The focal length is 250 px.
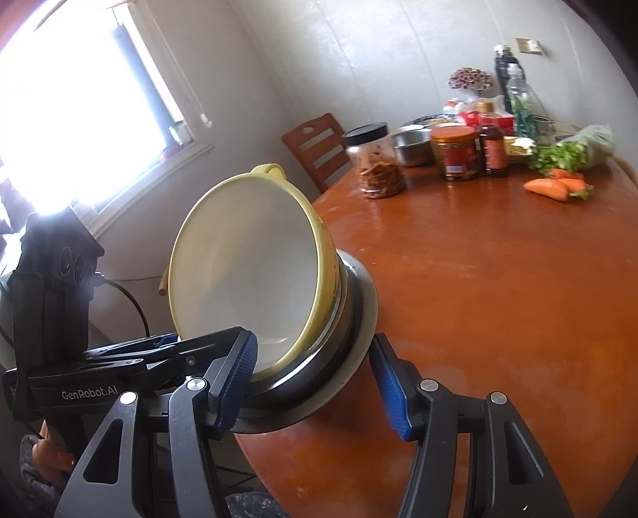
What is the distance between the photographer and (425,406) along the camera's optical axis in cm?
6.7

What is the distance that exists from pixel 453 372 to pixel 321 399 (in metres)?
0.143

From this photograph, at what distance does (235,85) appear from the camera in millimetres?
970

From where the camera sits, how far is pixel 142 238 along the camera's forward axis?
2.648 feet

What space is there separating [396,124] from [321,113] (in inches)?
17.79

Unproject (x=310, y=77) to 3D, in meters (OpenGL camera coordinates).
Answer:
(-0.023, 1.096, -1.060)

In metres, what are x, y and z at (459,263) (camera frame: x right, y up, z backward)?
(0.178, 0.011, -0.265)

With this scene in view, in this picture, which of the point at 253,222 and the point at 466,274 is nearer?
the point at 253,222

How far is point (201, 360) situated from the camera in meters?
0.110

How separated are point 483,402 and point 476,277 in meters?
0.219

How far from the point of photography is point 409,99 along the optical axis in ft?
2.983

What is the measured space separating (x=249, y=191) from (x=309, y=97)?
1.416 meters

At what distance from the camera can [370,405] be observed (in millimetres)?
191

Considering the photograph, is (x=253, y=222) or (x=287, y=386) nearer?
(x=287, y=386)

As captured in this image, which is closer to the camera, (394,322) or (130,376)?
(130,376)

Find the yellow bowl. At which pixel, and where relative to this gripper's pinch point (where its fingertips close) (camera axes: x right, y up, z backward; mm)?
(247,271), offset (-46, 37, -32)

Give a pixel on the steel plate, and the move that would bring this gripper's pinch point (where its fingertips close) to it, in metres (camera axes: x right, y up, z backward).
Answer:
(361,315), offset (0.023, 0.015, 0.007)

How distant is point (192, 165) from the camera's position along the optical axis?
92.2 cm

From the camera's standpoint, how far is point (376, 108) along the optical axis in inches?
41.10
